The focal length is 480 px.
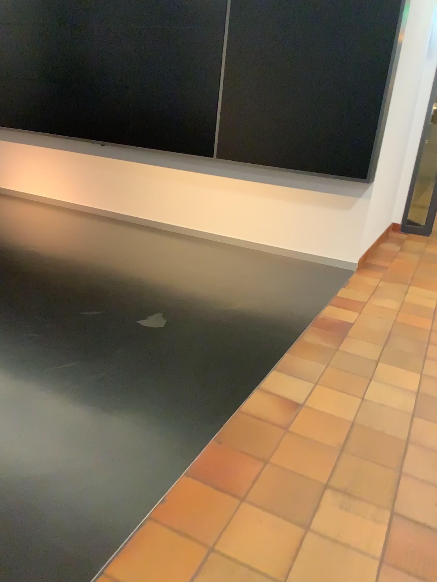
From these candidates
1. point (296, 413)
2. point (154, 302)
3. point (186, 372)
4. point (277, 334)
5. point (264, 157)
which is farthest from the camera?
point (264, 157)

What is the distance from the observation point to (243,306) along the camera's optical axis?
3.58 meters

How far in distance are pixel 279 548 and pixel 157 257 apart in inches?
128

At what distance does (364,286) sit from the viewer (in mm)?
4230

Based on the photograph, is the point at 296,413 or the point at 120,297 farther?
the point at 120,297

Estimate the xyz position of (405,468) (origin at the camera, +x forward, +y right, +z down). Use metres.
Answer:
(2.02, 0.79, 0.77)

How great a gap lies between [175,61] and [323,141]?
171cm

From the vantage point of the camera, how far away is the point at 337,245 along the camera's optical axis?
475 centimetres

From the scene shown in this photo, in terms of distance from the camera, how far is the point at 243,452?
2.03 meters

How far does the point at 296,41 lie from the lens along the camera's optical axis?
4191mm

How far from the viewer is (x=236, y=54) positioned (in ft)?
14.6

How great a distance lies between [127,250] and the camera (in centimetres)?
466

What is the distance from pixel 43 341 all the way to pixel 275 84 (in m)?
3.07

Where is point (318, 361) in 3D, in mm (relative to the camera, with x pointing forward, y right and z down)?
(2869, 600, 457)

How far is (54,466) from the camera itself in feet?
6.02

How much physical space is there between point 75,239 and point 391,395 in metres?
3.45

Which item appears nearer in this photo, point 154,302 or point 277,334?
point 277,334

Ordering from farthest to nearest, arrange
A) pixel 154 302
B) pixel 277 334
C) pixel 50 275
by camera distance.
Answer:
pixel 50 275, pixel 154 302, pixel 277 334

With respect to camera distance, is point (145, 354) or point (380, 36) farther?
point (380, 36)

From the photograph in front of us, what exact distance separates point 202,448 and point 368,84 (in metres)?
3.36

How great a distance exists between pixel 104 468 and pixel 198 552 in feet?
1.67

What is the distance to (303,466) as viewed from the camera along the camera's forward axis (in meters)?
1.97

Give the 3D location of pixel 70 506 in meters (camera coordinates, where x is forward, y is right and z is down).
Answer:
(1.66, -0.51, 0.77)
